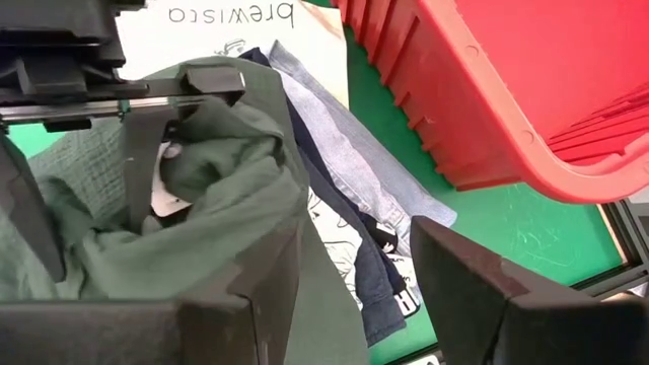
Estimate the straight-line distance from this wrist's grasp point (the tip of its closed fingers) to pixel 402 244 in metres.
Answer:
0.252

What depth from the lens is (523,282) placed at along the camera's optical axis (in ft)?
0.214

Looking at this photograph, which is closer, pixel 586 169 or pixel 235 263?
pixel 235 263

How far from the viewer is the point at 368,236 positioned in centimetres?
32.0

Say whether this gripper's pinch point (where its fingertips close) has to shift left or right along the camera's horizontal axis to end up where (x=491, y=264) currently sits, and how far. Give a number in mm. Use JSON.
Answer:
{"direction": "right", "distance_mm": 27}

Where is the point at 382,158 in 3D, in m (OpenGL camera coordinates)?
(0.069, 0.028, -0.380)

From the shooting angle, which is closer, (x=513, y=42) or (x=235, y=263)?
(x=235, y=263)

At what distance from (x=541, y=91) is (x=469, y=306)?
17.50 inches

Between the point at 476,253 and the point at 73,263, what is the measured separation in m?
0.215

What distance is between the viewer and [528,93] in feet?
1.354

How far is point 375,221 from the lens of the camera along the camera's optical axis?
1.096 ft

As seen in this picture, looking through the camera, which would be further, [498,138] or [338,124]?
[338,124]

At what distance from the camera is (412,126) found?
39.6cm

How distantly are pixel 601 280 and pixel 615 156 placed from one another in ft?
0.900

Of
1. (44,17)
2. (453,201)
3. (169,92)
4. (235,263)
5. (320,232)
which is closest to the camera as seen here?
(235,263)

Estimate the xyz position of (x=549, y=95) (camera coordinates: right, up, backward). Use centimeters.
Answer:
(28.8, 11.1, -41.3)

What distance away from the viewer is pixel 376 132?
1.346ft

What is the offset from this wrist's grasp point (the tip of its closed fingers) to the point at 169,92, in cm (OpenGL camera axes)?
(-9.6, 6.9, -7.3)

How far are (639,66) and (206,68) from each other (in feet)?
1.768

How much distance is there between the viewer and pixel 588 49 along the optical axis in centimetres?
42.4

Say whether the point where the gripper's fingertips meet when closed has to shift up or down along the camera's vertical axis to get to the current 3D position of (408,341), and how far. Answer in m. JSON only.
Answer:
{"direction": "down", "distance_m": 0.165}

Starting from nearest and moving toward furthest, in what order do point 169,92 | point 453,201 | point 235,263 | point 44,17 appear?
point 235,263 → point 44,17 → point 169,92 → point 453,201

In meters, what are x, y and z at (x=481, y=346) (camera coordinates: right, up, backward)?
(0.033, -0.034, -0.068)

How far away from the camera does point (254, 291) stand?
0.061 meters

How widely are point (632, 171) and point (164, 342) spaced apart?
0.267 m

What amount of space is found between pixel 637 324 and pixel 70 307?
0.063 metres

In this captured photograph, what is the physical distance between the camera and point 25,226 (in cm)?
15.5
